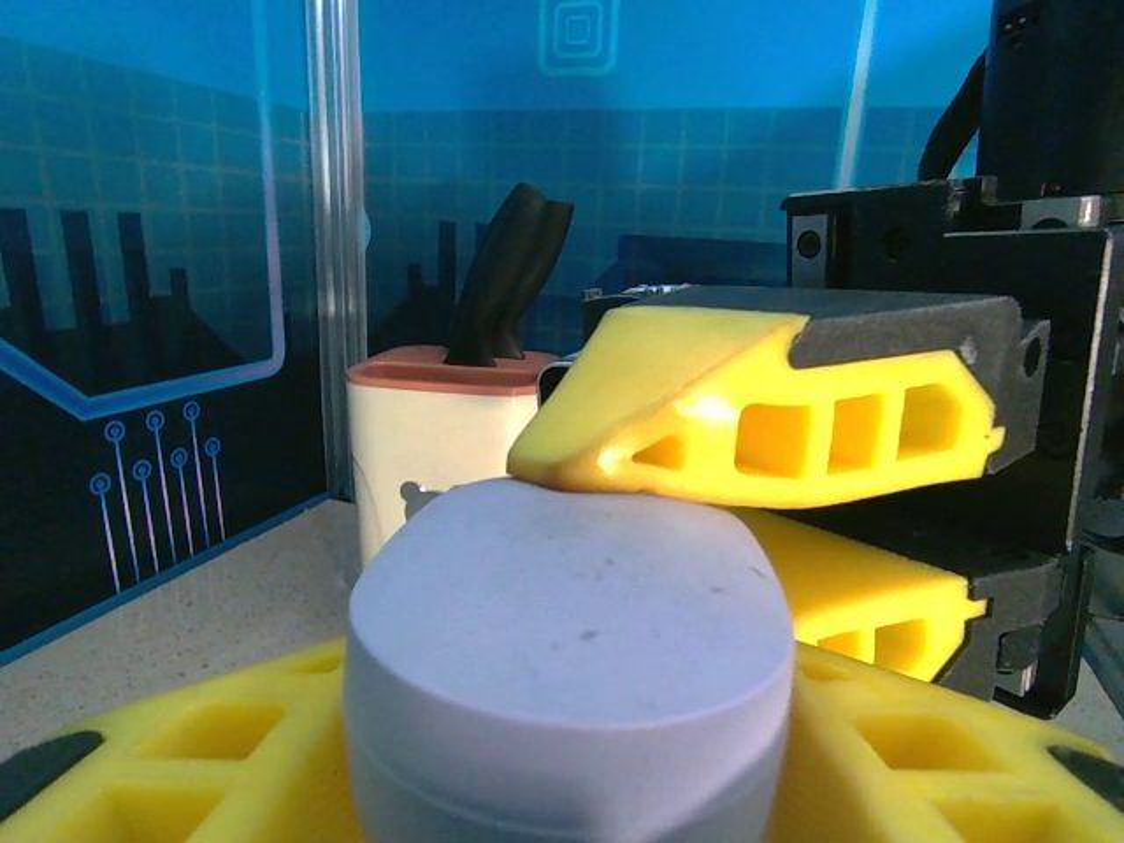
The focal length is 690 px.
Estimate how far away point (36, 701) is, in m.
0.42
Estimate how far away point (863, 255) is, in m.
0.13
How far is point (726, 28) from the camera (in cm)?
57.3
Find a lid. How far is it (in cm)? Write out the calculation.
Pixel: (564, 654)
Edge pixels: (350, 631), (789, 685)
Apparent span = sqrt((789 - 350)^2 + (685 - 631)^2) = 442 px
True span: about 3.5 cm
Distance = focal length * true span / apparent span = 690 * 3.5 / 442 = 5.5 cm
